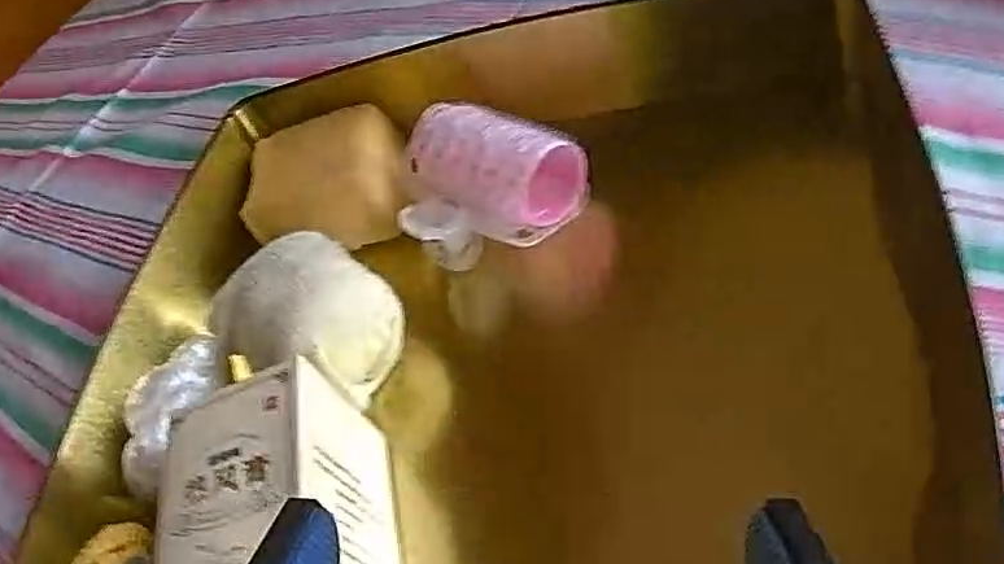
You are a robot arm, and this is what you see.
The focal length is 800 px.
In this photo, the way the pink roll must go, left or right, to reach the gold tray at column 884, row 300 is right.
The white fluffy ball is the target; the vertical direction the tan block at column 319, row 176 needs to travel in the image is down.
Considering only the image's vertical axis, the way the pink roll lies from the white fluffy ball is up.
Carrying the white fluffy ball to the gold tray at column 884, row 300 means a horizontal move to the right in the frame.
In the photo, the tan block at column 319, row 176 appears, relative to the pink roll, more to the left.
The gold tray at column 884, row 300 is the target; the vertical direction the tan block at column 319, row 176 needs to travel in the image is down.
